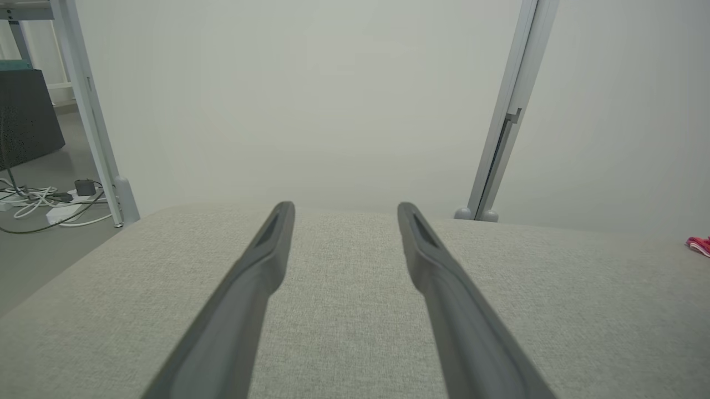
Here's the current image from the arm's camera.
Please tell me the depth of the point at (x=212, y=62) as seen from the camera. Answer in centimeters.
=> approx. 62.0 cm
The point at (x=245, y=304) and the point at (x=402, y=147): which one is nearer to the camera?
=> the point at (x=245, y=304)
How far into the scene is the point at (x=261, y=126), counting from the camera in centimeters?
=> approx. 67.5 cm
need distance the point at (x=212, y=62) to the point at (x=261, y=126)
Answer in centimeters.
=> approx. 17.6 cm
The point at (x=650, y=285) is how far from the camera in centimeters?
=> approx. 29.0 cm
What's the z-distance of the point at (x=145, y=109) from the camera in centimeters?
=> approx. 68.5 cm
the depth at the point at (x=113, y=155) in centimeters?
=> approx. 75.7 cm
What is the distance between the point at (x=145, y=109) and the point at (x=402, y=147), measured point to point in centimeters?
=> approx. 66.3 cm
